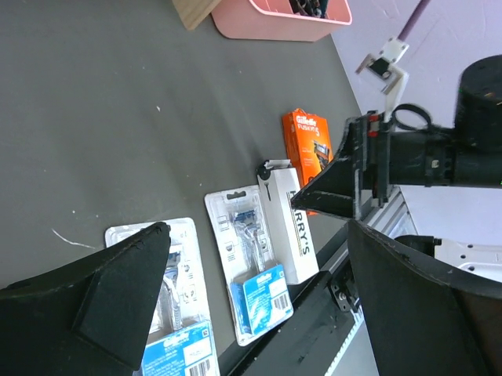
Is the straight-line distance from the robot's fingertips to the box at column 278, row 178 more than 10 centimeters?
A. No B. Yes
B
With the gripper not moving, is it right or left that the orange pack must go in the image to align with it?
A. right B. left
B
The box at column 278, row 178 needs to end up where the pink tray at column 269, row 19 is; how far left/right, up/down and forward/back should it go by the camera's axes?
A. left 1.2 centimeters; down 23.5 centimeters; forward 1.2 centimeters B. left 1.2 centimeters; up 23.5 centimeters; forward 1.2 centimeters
B
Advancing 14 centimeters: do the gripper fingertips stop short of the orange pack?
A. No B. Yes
B
